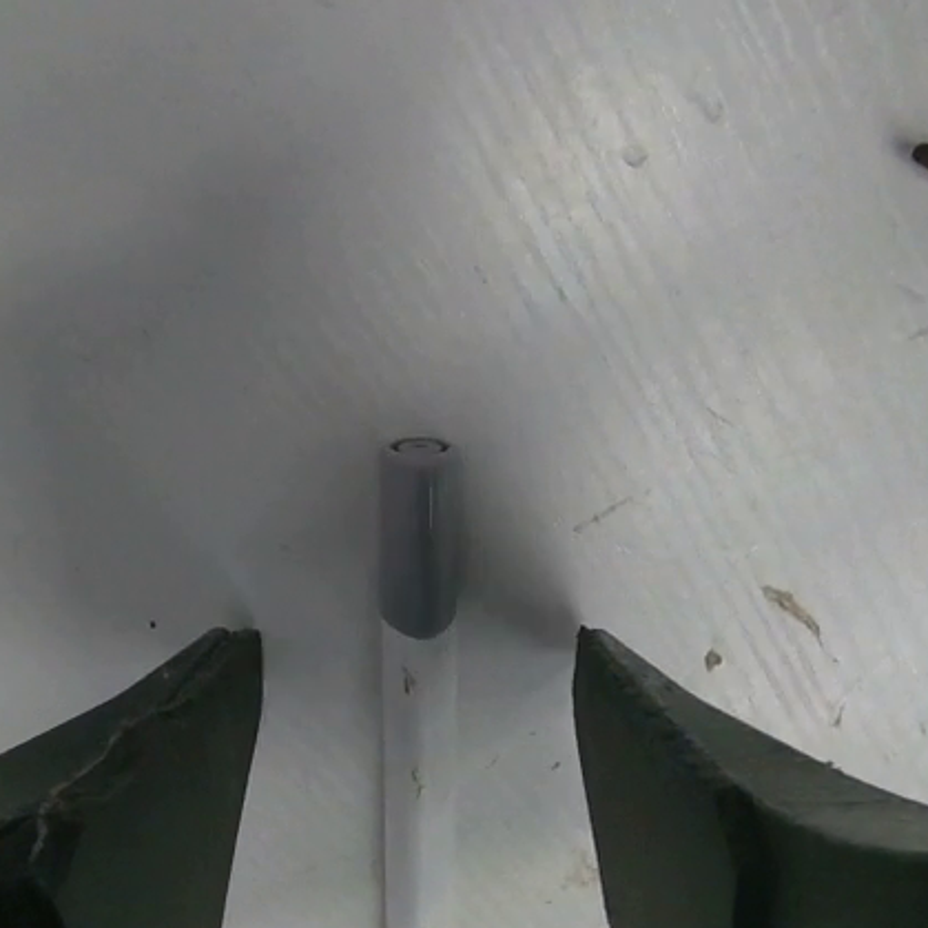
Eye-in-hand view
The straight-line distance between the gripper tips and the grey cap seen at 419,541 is 2.0 cm.
